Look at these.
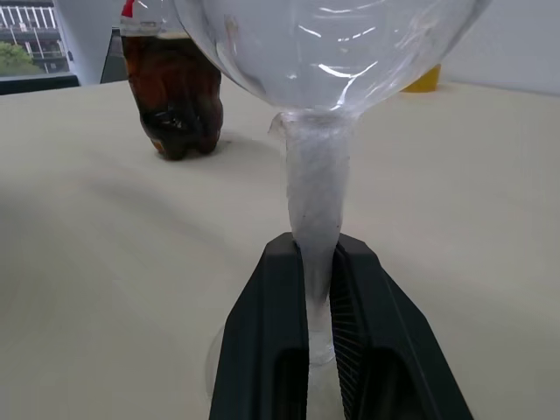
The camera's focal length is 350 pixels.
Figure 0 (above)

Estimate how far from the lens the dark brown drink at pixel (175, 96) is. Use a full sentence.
The range from the camera to the dark brown drink at pixel (175, 96) is 26.7 cm.
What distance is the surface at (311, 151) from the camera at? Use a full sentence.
Along the camera's viewing axis, the surface at (311, 151) is 7.5 cm out.
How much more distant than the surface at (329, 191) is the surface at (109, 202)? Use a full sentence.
The depth of the surface at (109, 202) exceeds that of the surface at (329, 191) by 17.3 cm.
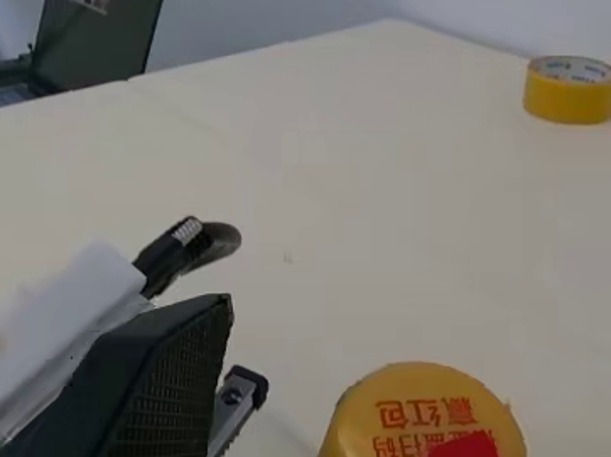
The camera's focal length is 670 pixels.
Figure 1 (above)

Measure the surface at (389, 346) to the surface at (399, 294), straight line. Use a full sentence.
Measured in 3D, the distance from the surface at (389, 346) to the surface at (399, 294) is 4.5 cm.
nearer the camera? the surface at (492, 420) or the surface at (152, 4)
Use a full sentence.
Of the surface at (492, 420) and the surface at (152, 4), the one in front from the camera's view is the surface at (492, 420).
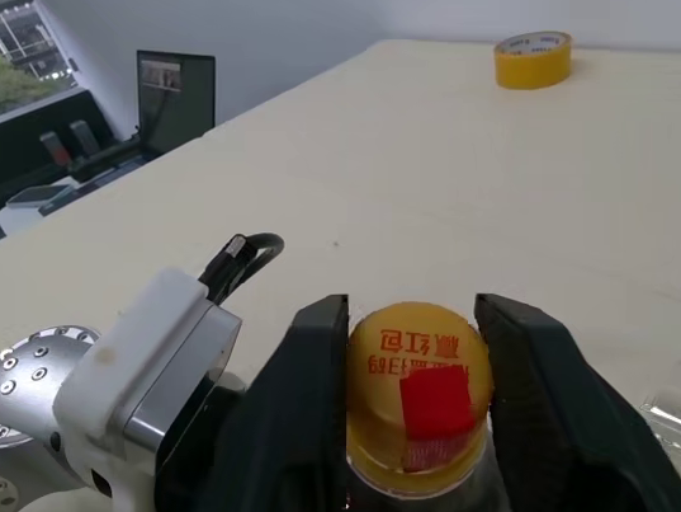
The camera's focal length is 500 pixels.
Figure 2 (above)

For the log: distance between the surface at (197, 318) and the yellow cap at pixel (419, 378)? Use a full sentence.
From the surface at (197, 318) to the yellow cap at pixel (419, 378) it is 7.4 cm.
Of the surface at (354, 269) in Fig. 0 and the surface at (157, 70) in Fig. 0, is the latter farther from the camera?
Yes
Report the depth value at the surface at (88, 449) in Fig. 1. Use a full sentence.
The estimated depth of the surface at (88, 449) in Fig. 1 from the camera is 6.4 cm.
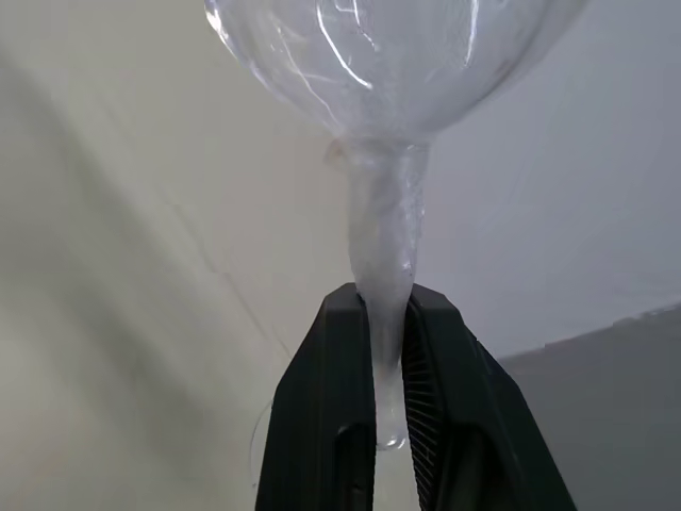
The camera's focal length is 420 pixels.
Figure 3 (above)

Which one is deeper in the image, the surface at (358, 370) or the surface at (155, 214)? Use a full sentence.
Of the surface at (155, 214) and the surface at (358, 370), the one sitting further away is the surface at (155, 214).
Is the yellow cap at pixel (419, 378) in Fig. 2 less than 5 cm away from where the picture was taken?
No
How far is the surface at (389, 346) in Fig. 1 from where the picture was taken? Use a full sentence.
The surface at (389, 346) in Fig. 1 appears at a camera distance of 34.9 cm.
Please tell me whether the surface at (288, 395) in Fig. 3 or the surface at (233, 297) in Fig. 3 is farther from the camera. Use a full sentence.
Depth comparison of the surface at (288, 395) in Fig. 3 and the surface at (233, 297) in Fig. 3: the farther is the surface at (233, 297) in Fig. 3.
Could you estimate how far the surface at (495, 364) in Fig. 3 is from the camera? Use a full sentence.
The surface at (495, 364) in Fig. 3 lies at roughly 7.0 cm from the camera.
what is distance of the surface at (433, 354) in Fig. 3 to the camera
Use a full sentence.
The surface at (433, 354) in Fig. 3 has a depth from the camera of 6.8 cm.
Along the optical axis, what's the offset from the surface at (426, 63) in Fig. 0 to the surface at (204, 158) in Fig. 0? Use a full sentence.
The surface at (204, 158) in Fig. 0 is more remote from the camera than the surface at (426, 63) in Fig. 0 by 23.3 cm.
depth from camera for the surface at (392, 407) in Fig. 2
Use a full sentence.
In camera coordinates, the surface at (392, 407) in Fig. 2 has a depth of 7.9 cm.
